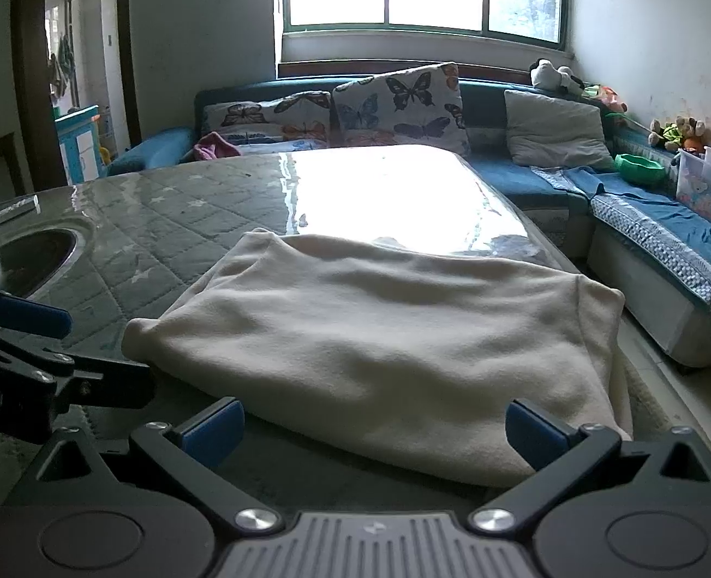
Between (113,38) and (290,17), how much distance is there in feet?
7.234

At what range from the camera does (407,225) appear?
383 mm

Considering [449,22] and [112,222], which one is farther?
[449,22]

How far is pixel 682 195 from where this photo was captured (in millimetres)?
1350

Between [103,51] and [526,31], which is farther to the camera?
[103,51]

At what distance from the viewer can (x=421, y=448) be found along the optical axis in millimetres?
151

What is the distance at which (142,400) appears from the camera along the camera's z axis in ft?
0.466

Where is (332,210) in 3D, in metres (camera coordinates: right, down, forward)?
(-0.025, -0.082, 0.419)

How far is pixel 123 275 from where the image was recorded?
0.307 meters

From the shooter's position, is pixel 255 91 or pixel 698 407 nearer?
pixel 698 407

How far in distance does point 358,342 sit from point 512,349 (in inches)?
2.99

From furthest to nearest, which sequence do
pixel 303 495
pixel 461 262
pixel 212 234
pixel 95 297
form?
pixel 212 234 → pixel 95 297 → pixel 461 262 → pixel 303 495

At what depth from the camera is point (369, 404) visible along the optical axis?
16.6 cm

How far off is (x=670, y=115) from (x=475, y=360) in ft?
7.706

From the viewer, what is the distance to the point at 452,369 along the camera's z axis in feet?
0.570

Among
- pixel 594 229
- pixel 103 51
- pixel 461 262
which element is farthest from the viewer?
pixel 103 51

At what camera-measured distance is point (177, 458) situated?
0.072 m

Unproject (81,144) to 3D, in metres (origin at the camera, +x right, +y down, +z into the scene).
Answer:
(-2.204, -1.171, 2.539)

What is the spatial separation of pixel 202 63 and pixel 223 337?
6.718ft

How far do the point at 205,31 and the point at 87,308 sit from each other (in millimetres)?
1974

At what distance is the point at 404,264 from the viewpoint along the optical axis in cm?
25.4

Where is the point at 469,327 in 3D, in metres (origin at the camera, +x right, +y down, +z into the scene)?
(0.059, 0.020, 0.204)

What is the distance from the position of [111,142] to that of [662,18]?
4544mm
